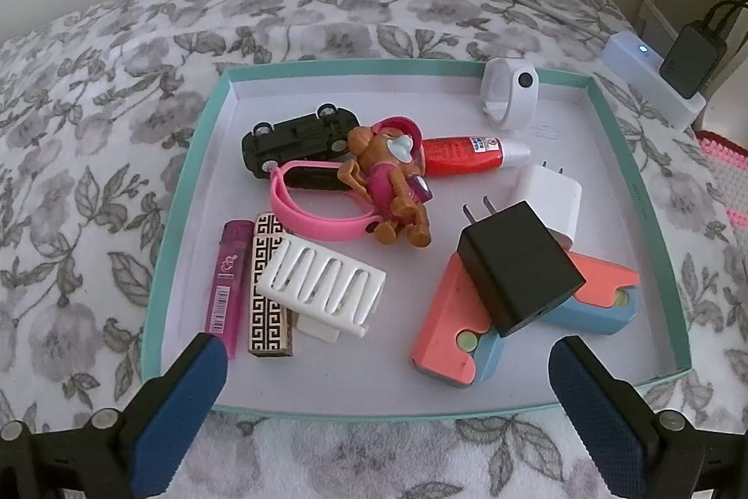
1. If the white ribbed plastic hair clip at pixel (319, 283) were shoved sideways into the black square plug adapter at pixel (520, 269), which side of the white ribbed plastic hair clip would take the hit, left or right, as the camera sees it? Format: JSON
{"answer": "right"}
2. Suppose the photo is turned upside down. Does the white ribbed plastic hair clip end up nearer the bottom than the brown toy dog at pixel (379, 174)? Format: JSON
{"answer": "no"}
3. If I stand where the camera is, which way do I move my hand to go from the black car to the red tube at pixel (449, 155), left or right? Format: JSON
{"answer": "right"}
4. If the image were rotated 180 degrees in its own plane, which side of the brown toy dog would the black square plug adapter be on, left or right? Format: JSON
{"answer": "left"}
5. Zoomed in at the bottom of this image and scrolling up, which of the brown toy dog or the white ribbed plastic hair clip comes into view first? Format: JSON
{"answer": "the white ribbed plastic hair clip"}
